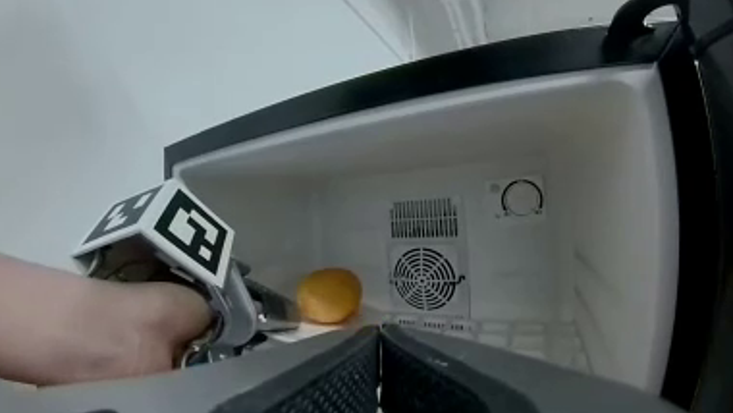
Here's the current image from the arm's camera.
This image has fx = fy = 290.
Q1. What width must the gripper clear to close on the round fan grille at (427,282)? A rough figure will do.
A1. 8 cm

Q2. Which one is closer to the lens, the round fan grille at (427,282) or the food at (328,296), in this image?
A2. the food

